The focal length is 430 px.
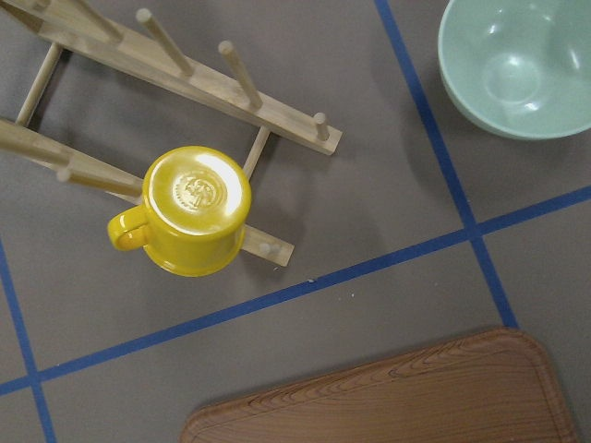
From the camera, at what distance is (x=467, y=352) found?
12.73 inches

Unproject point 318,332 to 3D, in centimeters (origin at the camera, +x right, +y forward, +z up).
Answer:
(1.9, 35.2, -9.0)

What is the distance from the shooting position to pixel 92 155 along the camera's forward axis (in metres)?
0.381

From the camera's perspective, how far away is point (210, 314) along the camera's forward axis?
1.194 feet

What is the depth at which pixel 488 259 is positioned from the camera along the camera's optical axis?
0.339 m

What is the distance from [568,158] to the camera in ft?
1.097

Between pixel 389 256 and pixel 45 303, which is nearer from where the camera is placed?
pixel 389 256

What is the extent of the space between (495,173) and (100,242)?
0.340 meters

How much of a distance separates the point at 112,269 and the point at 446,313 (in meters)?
0.285

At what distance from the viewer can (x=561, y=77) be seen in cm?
32.4

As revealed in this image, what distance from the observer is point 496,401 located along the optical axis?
1.039 feet

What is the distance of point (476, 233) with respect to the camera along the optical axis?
0.341 m

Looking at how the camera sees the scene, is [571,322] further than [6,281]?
No

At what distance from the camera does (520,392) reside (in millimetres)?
315

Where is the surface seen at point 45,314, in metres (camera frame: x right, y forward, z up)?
(-0.224, 0.383, -0.082)

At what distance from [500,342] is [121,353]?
0.310 m

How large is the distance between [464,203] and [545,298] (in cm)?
9.5

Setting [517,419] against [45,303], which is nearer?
[517,419]

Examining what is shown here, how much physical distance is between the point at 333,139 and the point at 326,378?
0.626 ft

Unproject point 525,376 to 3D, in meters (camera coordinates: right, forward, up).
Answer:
(0.170, 0.315, -0.113)

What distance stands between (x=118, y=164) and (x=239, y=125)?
0.371ft
